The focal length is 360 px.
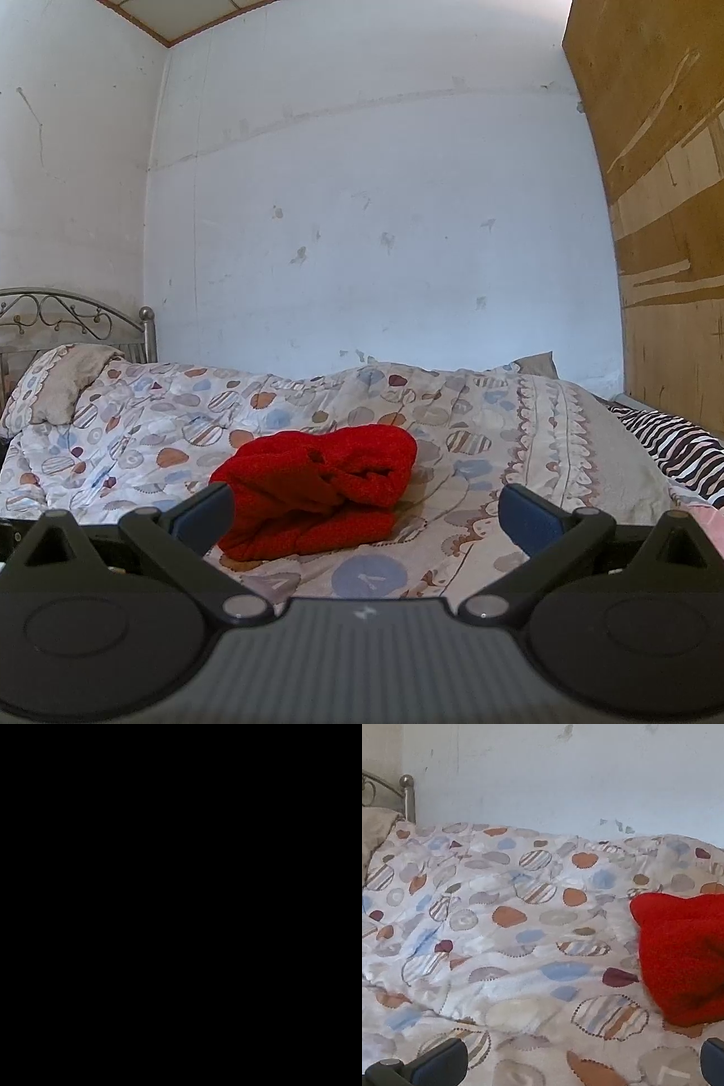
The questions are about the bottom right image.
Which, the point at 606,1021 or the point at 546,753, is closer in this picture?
the point at 606,1021

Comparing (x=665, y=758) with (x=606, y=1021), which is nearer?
(x=606, y=1021)

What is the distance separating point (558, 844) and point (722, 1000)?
0.658 m

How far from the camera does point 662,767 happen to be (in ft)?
5.095

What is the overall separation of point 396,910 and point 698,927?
0.676m

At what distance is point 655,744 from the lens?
153.4 cm

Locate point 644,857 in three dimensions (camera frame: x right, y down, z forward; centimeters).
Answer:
(23.9, -11.6, 83.0)

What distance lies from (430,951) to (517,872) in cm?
30.2

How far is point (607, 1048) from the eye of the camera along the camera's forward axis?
0.323m

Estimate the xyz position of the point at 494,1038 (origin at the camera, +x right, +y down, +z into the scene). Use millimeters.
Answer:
(-52, 134, 350)

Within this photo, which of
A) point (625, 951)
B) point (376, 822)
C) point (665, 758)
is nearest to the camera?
point (625, 951)

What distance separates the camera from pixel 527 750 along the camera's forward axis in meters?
1.730

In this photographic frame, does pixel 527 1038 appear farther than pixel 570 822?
No

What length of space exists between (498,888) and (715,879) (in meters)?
0.476

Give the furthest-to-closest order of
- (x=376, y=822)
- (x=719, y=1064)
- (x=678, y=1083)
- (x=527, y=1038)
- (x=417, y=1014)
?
(x=376, y=822)
(x=417, y=1014)
(x=527, y=1038)
(x=678, y=1083)
(x=719, y=1064)

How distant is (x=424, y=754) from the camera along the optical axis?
190.7 cm

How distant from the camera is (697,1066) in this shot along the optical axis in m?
0.284

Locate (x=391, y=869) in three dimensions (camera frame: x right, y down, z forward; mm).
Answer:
(-395, -102, 884)

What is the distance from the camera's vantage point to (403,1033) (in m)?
0.380

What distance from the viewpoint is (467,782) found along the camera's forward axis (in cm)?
186.8

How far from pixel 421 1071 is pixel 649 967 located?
0.323 m

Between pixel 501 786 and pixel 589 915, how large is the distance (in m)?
1.345

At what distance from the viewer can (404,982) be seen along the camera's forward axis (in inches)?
20.55
